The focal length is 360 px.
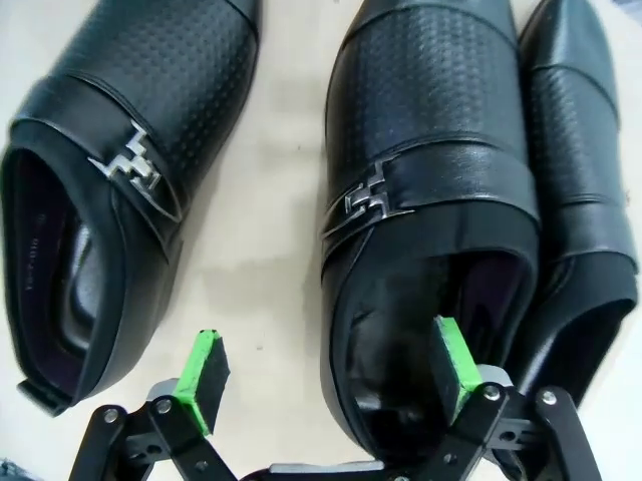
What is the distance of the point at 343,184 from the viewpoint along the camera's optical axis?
0.459 ft

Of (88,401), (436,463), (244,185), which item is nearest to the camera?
(436,463)

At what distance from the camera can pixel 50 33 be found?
0.158 metres

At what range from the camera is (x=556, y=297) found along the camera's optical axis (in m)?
0.118

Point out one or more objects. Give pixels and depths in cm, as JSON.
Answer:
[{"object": "glossy perforated shoe", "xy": [432, 150], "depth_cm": 11.7}]

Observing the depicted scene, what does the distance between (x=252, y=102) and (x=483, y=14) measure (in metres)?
0.125

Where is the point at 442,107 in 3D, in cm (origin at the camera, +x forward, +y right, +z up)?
(12.3, 4.5, 5.3)

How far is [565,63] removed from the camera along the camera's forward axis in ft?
0.448

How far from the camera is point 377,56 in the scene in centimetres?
13.9

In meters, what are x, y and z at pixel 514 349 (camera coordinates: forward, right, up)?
(0.131, 0.079, -0.041)

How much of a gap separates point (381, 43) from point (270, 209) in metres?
0.104

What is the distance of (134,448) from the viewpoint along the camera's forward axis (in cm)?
8.2

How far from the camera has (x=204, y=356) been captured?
0.115 m

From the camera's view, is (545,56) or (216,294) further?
(216,294)

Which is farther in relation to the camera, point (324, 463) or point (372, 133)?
point (324, 463)

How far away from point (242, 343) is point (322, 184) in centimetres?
10.9

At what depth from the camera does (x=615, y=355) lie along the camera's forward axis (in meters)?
0.234

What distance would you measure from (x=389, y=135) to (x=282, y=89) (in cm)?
8.0
